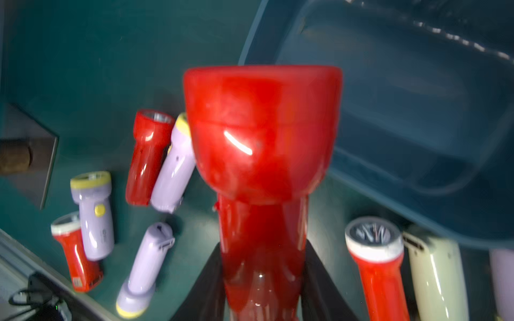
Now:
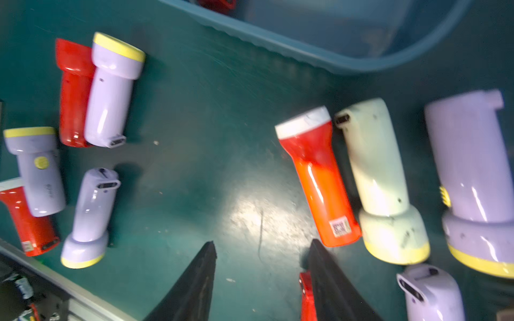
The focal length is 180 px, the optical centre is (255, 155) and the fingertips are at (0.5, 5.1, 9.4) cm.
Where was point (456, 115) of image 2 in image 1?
out of view
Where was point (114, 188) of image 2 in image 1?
[169, 245]
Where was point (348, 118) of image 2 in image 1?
[422, 248]
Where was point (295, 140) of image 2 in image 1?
[371, 263]
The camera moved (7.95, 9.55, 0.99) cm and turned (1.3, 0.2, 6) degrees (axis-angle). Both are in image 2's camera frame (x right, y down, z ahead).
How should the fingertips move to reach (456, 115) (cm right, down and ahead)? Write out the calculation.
Match in image 1: out of view, so can't triangulate
Depth ≈ 13.2 cm
Right of the camera ≈ 14.8 cm
Down from the camera ≈ -2.7 cm
From the fingertips = (right, down, depth) - fingertips = (14.8, -2.7, 13.2) - (0.5, 5.1, 9.4) = (14.3, -7.8, 3.8) cm
Between the fingers? no
